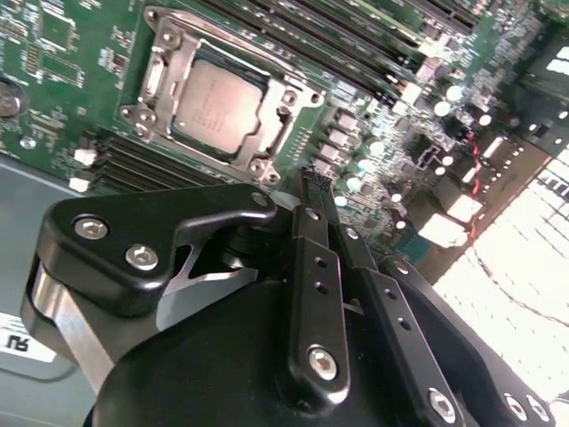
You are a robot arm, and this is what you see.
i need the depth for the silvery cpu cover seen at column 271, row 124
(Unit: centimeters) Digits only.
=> 20.0
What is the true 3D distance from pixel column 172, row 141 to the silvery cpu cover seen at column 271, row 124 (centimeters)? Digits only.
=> 6.2
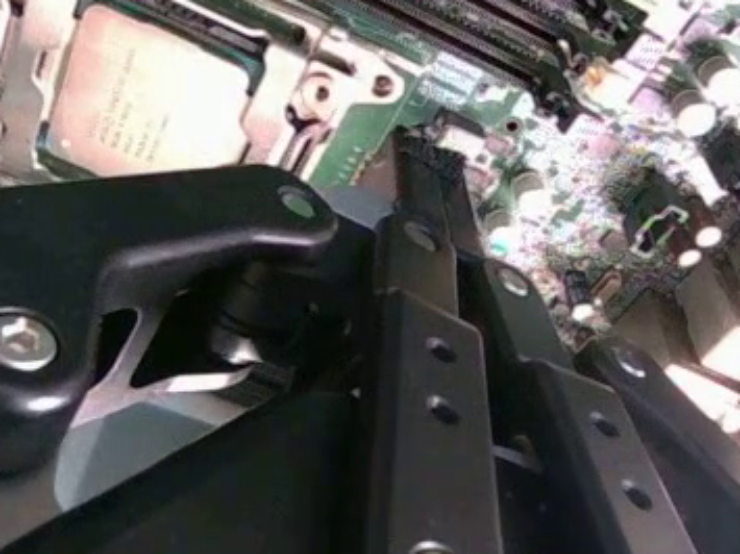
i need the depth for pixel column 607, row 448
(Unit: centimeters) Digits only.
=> 9.0
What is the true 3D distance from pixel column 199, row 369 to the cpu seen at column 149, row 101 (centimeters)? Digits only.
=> 9.9
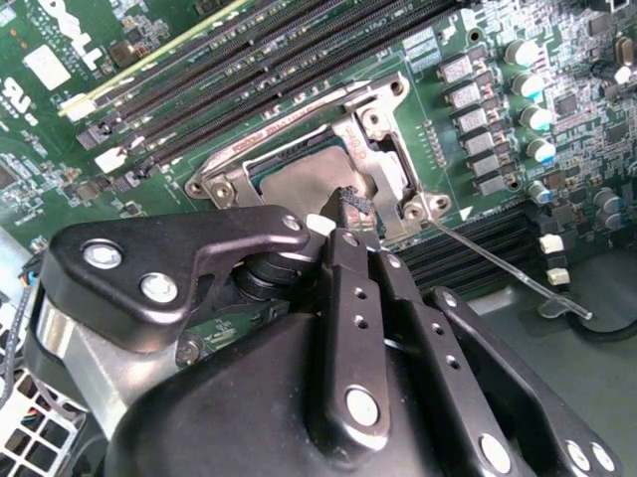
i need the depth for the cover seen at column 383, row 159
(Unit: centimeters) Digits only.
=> 15.5
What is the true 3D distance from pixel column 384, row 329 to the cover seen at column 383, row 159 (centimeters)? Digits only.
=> 7.6
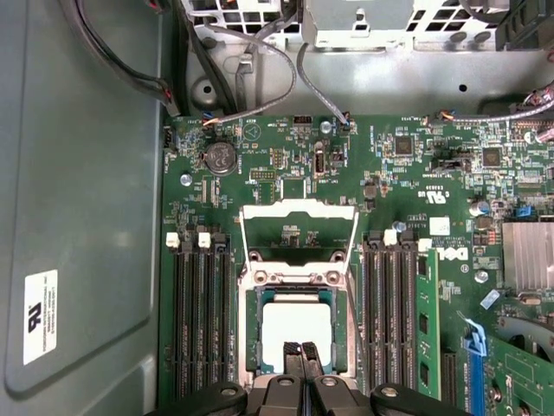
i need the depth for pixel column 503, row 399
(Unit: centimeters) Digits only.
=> 19.1
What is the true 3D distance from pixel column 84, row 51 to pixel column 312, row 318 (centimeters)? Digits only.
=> 18.6
